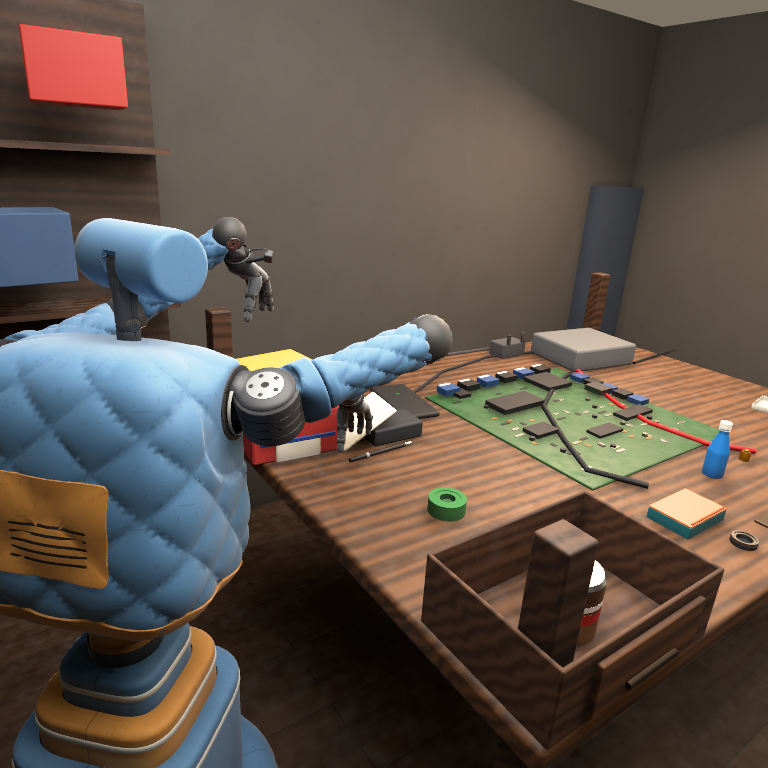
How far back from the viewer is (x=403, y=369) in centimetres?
103.6

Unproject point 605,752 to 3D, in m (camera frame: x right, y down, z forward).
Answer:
(0.602, 1.001, 1.599)

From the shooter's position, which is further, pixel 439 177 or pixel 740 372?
pixel 740 372

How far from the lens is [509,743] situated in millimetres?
838

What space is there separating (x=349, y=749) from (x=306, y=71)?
2.183 metres

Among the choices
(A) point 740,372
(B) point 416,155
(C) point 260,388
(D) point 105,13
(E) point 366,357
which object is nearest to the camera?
(C) point 260,388

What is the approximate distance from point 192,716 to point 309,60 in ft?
6.754

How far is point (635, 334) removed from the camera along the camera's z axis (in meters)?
3.514

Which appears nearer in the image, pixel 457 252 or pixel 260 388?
pixel 260 388

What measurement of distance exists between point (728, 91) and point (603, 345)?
5.319ft

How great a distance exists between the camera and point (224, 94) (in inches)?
78.59

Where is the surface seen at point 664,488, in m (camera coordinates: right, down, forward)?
(0.702, 0.261, 1.473)

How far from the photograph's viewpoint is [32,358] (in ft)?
2.779

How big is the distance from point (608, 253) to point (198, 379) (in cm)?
299.4

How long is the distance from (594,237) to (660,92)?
837 mm

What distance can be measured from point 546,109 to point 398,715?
2646 mm

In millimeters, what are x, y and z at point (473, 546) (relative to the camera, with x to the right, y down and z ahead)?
(153, 278, 1008)

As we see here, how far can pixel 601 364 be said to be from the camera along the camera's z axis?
7.614ft

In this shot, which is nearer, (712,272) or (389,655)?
(389,655)

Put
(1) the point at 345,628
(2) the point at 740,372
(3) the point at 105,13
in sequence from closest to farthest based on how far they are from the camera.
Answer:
1. (3) the point at 105,13
2. (1) the point at 345,628
3. (2) the point at 740,372

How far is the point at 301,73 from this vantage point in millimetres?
2119

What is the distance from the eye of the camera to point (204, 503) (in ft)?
2.882

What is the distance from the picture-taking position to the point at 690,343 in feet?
10.652
